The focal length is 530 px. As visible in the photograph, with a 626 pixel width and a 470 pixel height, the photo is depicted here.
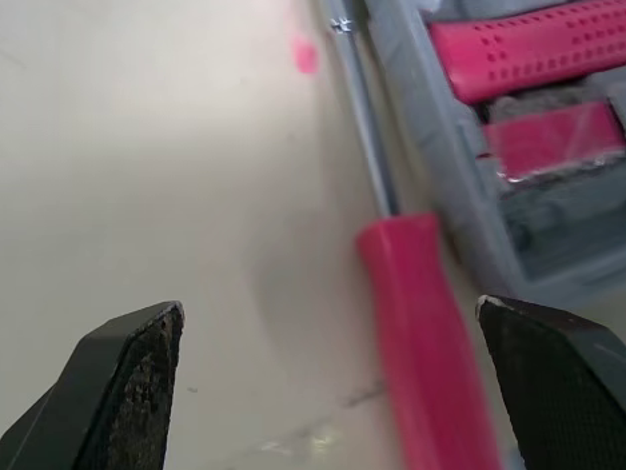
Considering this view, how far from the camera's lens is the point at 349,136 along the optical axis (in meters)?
0.144

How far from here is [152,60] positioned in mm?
131

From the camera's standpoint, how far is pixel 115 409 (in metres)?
0.064

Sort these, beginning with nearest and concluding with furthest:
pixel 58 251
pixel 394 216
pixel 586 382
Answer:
pixel 586 382 → pixel 58 251 → pixel 394 216

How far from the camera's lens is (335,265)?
13.7 centimetres

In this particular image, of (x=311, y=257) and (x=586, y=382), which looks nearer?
(x=586, y=382)

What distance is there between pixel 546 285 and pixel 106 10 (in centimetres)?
13.2

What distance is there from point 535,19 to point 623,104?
0.036 m

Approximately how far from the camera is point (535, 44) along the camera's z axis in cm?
14.8

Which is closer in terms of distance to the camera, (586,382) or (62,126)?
(586,382)

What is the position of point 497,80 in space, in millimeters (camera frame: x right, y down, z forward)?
(49, -41, 144)

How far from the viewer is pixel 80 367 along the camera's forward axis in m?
0.068

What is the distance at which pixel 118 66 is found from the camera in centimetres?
12.8

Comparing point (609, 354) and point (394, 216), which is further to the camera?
point (394, 216)

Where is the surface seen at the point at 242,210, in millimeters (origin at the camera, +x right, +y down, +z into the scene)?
(-18, -6, 131)

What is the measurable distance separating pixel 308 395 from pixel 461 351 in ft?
0.129

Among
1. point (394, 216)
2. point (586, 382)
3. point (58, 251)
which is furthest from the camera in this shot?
point (394, 216)

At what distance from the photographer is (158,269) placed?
0.401 ft

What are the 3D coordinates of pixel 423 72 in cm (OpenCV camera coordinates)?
(2.8, -4.0, 13.5)

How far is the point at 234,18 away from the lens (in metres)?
0.139

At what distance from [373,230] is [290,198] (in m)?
0.023

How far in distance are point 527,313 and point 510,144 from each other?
68mm

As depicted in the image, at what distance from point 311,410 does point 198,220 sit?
0.180 ft
